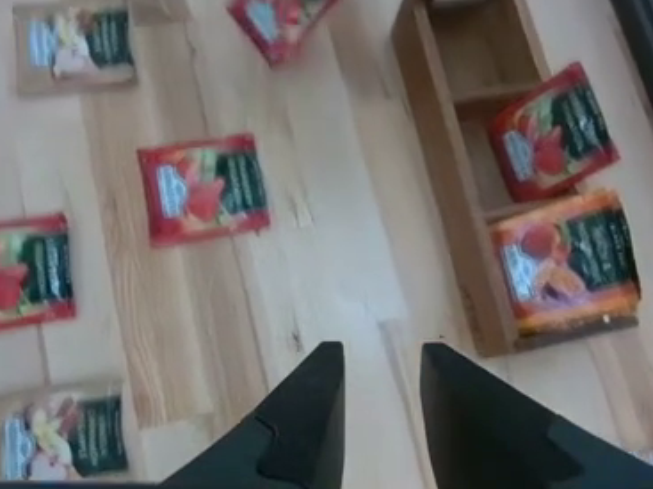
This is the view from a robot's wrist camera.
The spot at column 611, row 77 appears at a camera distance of 43.7 centimetres.
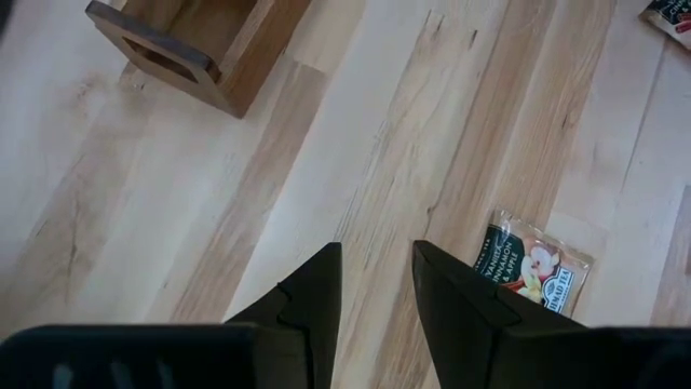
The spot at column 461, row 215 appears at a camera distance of 23.5 centimetres.
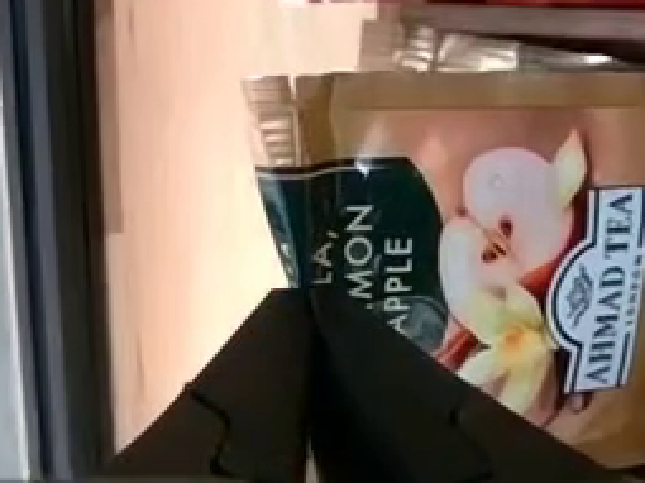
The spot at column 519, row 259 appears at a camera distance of 11.5 centimetres.
